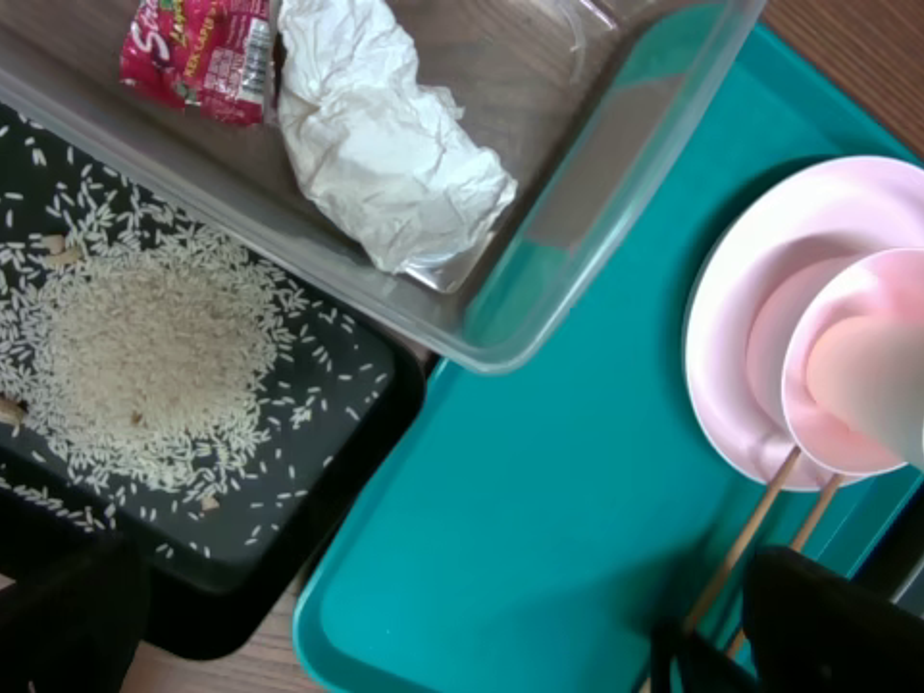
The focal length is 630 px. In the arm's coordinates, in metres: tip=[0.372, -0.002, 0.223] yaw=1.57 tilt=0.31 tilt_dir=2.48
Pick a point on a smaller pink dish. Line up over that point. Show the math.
Smaller pink dish: pixel (905, 285)
Where the gripper would land: (360, 320)
Error right in the picture ≈ 0.287 m
Error up in the picture ≈ 0.019 m
Picture right, in the arm's axes = (cos(yaw), sin(yaw)) = (cos(1.57), sin(1.57)) = (0.001, 1.000)
Picture up, in the arm's axes = (-sin(yaw), cos(yaw)) = (-1.000, 0.001)
Move = error right · picture right + error up · picture up = 0.287 · (0.001, 1.000) + 0.019 · (-1.000, 0.001) = (-0.019, 0.287) m
Target = tip + move = (0.372, -0.002) + (-0.019, 0.287) = (0.353, 0.285) m
Length of the move = √((-0.019)² + 0.287²) = 0.288 m
Lined up already (within 0.02 m)? 0.288 ≥ 0.02, so no
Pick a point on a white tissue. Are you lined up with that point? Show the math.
White tissue: pixel (414, 189)
Where the gripper would land: (360, 320)
Error right in the picture ≈ 0.021 m
Error up in the picture ≈ 0.063 m
Picture right, in the arm's axes = (cos(yaw), sin(yaw)) = (cos(1.57), sin(1.57)) = (0.001, 1.000)
Picture up, in the arm's axes = (-sin(yaw), cos(yaw)) = (-1.000, 0.001)
Move = error right · picture right + error up · picture up = 0.021 · (0.001, 1.000) + 0.063 · (-1.000, 0.001) = (-0.063, 0.021) m
Target = tip + move = (0.372, -0.002) + (-0.063, 0.021) = (0.309, 0.019) m
Length of the move = √((-0.063)² + 0.021²) = 0.066 m
Lined up (within 0.02 m)? 0.066 ≥ 0.02, so no
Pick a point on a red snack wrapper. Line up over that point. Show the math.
Red snack wrapper: pixel (197, 51)
Where the gripper would land: (360, 320)
Error right in the picture ≈ -0.067 m
Error up in the picture ≈ 0.118 m
Picture right, in the arm's axes = (cos(yaw), sin(yaw)) = (cos(1.57), sin(1.57)) = (0.001, 1.000)
Picture up, in the arm's axes = (-sin(yaw), cos(yaw)) = (-1.000, 0.001)
Move = error right · picture right + error up · picture up = -0.067 · (0.001, 1.000) + 0.118 · (-1.000, 0.001) = (-0.118, -0.067) m
Target = tip + move = (0.372, -0.002) + (-0.118, -0.067) = (0.254, -0.069) m
Length of the move = √((-0.118)² + (-0.067)²) = 0.136 m
Lined up already (within 0.02 m)? 0.136 ≥ 0.02, so no
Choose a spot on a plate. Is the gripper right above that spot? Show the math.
Plate: pixel (855, 205)
Where the gripper would land: (360, 320)
Error right in the picture ≈ 0.260 m
Error up in the picture ≈ 0.061 m
Picture right, in the arm's axes = (cos(yaw), sin(yaw)) = (cos(1.57), sin(1.57)) = (0.001, 1.000)
Picture up, in the arm's axes = (-sin(yaw), cos(yaw)) = (-1.000, 0.001)
Move = error right · picture right + error up · picture up = 0.260 · (0.001, 1.000) + 0.061 · (-1.000, 0.001) = (-0.061, 0.260) m
Target = tip + move = (0.372, -0.002) + (-0.061, 0.260) = (0.311, 0.258) m
Length of the move = √((-0.061)² + 0.260²) = 0.267 m
Lined up (within 0.02 m)? 0.267 ≥ 0.02, so no
